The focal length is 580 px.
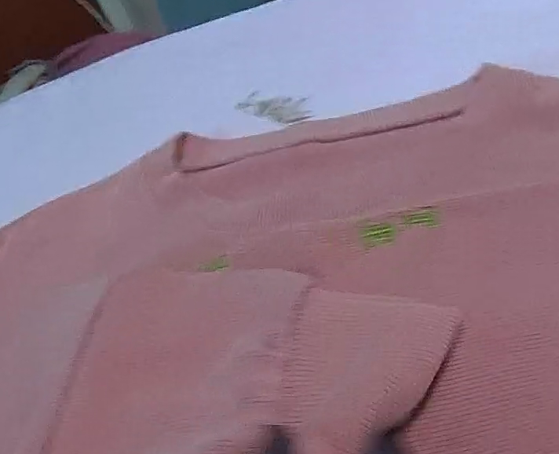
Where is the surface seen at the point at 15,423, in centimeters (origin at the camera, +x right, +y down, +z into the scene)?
(-9.9, 6.9, 19.2)

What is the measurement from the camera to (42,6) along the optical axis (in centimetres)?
137.2

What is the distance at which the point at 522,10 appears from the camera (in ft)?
1.040

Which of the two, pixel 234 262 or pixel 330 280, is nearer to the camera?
pixel 330 280

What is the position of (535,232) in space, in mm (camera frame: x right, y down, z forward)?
(90, 1, 195)

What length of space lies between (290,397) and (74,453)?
0.077 meters

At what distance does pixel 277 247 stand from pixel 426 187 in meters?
0.065

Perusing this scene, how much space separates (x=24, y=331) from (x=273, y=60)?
23.9cm

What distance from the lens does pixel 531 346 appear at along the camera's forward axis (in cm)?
16.4

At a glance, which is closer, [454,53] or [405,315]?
[405,315]

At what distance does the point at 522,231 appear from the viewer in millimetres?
197

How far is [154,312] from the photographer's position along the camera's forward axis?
200mm

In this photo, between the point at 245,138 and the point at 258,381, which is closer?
the point at 258,381

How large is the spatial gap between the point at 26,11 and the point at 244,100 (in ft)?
4.323

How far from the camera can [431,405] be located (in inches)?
6.17

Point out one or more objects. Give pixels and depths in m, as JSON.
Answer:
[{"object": "sleeve", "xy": [253, 347], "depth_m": 0.170}]

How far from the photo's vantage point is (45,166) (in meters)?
0.404

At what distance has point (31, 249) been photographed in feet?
1.028
